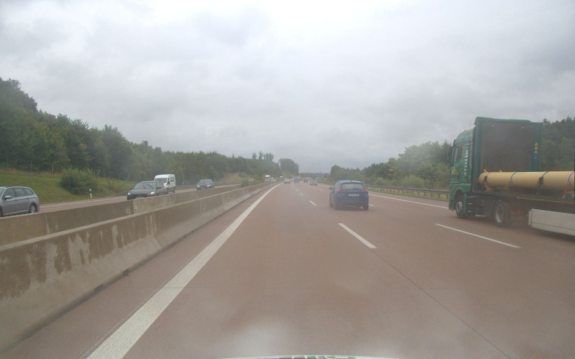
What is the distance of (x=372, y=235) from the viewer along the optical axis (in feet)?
44.3

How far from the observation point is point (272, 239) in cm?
1244

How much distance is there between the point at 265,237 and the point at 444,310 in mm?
7494

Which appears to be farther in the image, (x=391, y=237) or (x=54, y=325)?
(x=391, y=237)

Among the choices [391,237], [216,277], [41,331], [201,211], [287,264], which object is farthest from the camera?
[201,211]

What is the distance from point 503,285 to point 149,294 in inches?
200

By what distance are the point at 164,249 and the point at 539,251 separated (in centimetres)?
819

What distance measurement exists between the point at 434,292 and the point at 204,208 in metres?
11.1

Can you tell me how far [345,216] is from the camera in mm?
20488

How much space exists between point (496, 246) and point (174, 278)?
7668 mm

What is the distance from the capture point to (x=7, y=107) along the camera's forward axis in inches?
2437

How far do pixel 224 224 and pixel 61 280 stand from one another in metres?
10.8

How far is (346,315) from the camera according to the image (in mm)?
5587

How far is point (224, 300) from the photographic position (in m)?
6.15

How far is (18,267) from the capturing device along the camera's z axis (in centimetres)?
479

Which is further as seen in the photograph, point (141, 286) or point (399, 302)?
point (141, 286)

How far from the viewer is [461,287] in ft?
23.1

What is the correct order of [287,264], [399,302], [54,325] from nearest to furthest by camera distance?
[54,325]
[399,302]
[287,264]

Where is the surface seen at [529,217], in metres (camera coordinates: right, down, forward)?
(7.13, 1.18, 14.51)

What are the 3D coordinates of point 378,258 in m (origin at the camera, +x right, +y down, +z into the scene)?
(1.71, 1.55, 9.53)

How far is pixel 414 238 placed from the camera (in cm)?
1299

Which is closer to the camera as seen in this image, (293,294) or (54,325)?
(54,325)

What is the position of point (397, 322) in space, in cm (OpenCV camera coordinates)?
(115, 153, 529)
